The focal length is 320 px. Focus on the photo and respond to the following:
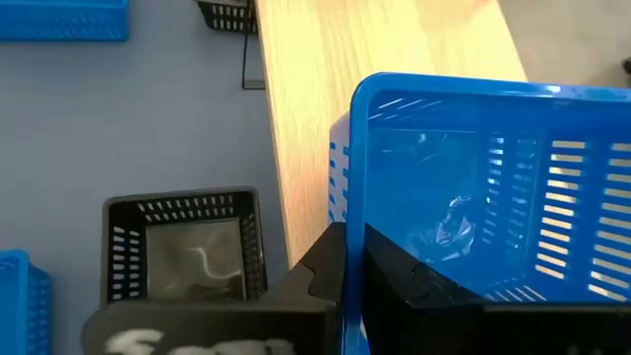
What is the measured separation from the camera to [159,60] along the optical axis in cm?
31.5

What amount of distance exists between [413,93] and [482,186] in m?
0.115

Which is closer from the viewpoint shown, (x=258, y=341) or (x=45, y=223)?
(x=258, y=341)

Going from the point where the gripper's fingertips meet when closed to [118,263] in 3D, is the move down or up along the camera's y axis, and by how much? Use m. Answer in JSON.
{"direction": "down", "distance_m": 0.046}

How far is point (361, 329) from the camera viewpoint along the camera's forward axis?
0.088m

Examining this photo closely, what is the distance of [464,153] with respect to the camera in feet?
0.575

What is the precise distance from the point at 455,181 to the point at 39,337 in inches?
11.49

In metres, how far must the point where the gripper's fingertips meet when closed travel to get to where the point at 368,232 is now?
0.015

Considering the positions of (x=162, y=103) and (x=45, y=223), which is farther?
(x=162, y=103)

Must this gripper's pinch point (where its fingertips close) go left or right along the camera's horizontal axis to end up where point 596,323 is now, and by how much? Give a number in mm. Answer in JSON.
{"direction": "right", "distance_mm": 20}

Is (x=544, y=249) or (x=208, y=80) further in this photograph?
(x=208, y=80)

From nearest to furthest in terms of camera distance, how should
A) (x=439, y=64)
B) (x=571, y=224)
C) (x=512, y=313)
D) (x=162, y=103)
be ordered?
(x=512, y=313) < (x=571, y=224) < (x=439, y=64) < (x=162, y=103)

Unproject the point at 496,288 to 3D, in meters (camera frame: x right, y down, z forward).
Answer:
(0.102, 0.062, 0.179)

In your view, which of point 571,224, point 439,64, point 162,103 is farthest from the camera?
point 162,103

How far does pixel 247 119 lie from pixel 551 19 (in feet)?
7.916

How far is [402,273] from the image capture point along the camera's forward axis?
6.8cm

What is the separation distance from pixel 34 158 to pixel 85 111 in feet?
0.181

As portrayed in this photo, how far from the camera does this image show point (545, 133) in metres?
0.174

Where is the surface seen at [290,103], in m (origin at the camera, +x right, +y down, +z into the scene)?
(-0.014, -0.039, 0.167)

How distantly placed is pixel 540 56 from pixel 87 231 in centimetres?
229.3

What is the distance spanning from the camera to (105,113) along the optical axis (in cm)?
28.7

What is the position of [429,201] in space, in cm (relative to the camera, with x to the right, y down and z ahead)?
(6.1, 1.2, 17.3)

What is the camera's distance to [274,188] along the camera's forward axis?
0.999ft

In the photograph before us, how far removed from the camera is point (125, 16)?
28.5cm

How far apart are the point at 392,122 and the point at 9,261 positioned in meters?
0.275

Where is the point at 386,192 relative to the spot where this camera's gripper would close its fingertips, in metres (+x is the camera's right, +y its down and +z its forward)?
(0.027, -0.011, 0.059)

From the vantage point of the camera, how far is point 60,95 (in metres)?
0.282
